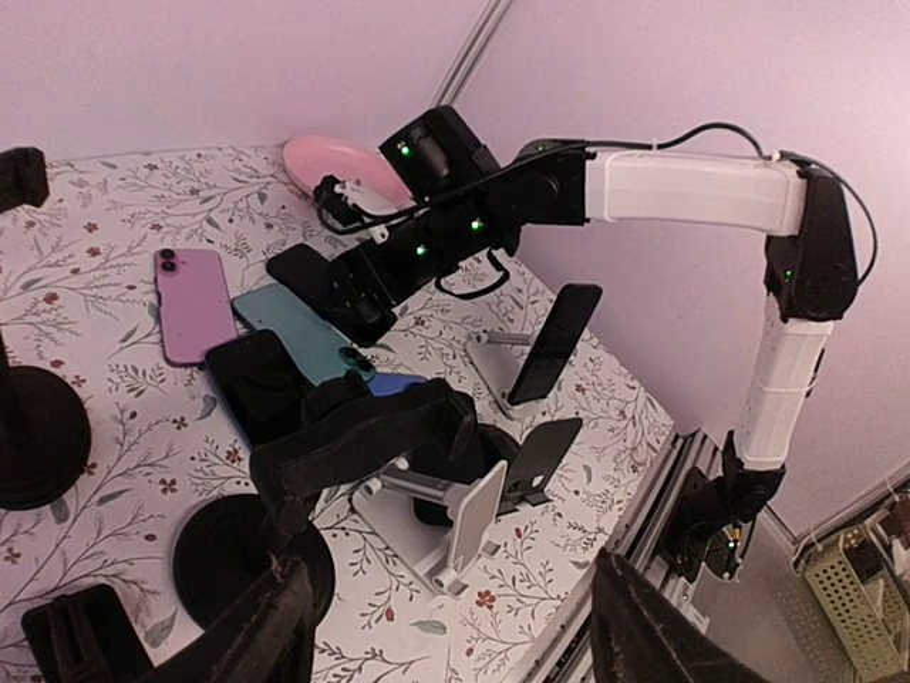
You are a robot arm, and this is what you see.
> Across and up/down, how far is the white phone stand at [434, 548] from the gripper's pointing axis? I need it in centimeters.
The in-plane displacement from the gripper axis to the white phone stand at [434, 548] amounts to 1.4 cm to the left and 22.2 cm down.
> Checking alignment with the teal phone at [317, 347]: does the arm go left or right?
Looks like left.
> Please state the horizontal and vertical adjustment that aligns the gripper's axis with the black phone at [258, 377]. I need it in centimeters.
The sideways and vertical offset from the gripper's axis to the black phone at [258, 377] is 16.0 cm to the left and 10.7 cm down.
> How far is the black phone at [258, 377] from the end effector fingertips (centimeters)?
The fingertips are 32.6 cm from the black phone at [258, 377].
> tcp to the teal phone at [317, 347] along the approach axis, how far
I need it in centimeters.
About 32.8 cm.
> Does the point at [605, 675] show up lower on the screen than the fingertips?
Yes.
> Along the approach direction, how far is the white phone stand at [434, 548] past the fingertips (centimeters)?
Something like 19.1 cm.
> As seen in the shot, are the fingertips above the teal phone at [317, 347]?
No.
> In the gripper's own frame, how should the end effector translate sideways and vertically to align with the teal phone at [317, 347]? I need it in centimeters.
In the tool frame, pointing the fingers straight at the teal phone at [317, 347] calls for a shift of 12.4 cm to the left and 11.2 cm down.
